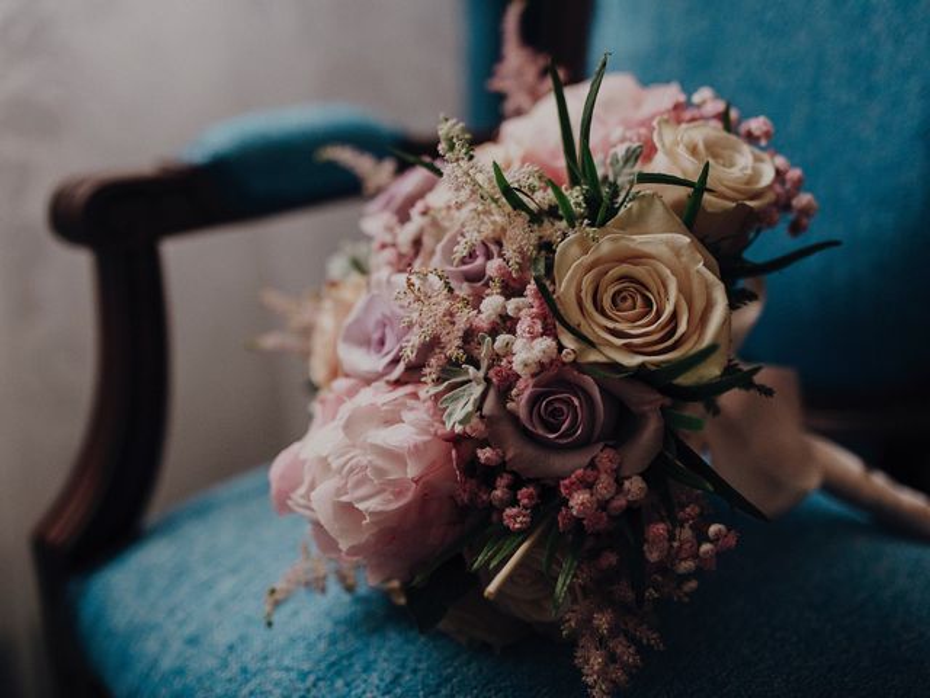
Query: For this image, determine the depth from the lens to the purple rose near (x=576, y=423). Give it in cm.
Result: 52.1 cm
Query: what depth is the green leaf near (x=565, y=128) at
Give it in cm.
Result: 54.8 cm
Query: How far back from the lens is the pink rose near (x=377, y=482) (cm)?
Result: 53.1 cm
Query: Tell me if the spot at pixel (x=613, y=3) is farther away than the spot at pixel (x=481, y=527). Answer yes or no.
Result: yes
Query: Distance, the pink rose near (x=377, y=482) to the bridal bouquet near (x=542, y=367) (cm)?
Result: 7.8 cm
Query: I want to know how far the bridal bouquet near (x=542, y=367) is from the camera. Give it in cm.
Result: 52.1 cm
